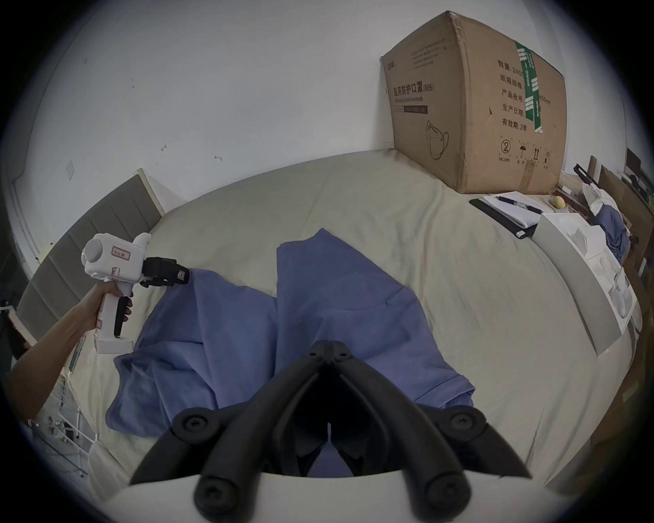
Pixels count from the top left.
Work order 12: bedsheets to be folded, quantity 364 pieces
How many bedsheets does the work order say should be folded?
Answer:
364 pieces
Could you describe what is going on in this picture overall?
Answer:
A wide-angle view looks over a bed where a piece of blue clothing is laid out in front of a black gripper. On the left, a person's hand holds a white handheld device with a black end near the fabric. Various items sit towards the right side, against a plain white wall.
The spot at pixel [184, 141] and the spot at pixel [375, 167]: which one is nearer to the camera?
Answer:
the spot at pixel [375, 167]
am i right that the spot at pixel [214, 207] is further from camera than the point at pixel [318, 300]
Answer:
yes
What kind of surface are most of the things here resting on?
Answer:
They are resting on a bed covered with a pale, light-coloured sheet.
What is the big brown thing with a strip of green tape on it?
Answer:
A cardboard box
